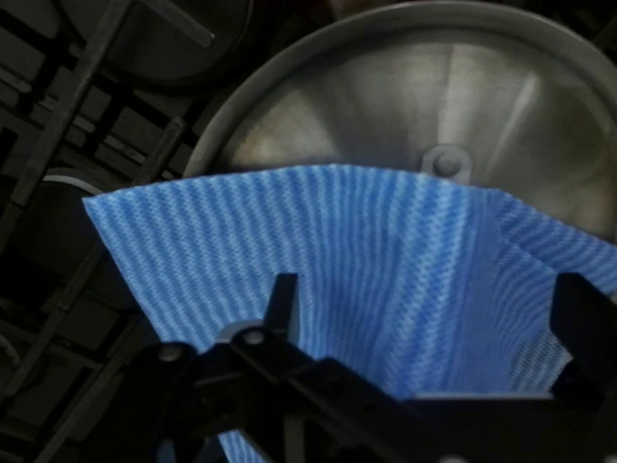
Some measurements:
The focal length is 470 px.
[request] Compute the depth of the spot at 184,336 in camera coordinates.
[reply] 20.5 cm
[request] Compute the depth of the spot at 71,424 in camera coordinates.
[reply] 39.3 cm
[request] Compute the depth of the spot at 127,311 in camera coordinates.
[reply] 36.7 cm
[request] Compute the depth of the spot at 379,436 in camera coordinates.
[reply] 7.4 cm
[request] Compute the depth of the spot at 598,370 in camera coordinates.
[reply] 12.7 cm
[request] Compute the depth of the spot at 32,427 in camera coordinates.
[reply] 44.5 cm
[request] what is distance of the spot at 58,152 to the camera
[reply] 27.9 cm
